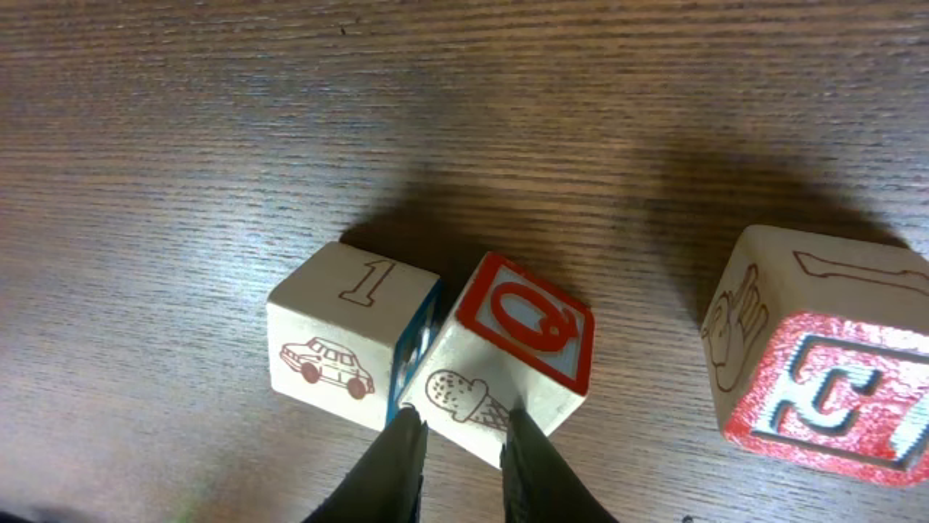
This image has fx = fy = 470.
The ice-cream block seen at (x=508, y=356): how far above or below the gripper axis, as the wrist camera sees it? A rough figure will do. Answer in a sentence.
The up/down move of the end effector in its own frame that lines it up with the ice-cream block seen at (x=508, y=356) is 0.02 m up.
Can you confirm the jaws are lined up with the car drawing seen at (x=324, y=361) to within 0.02 m? Yes or no?
no
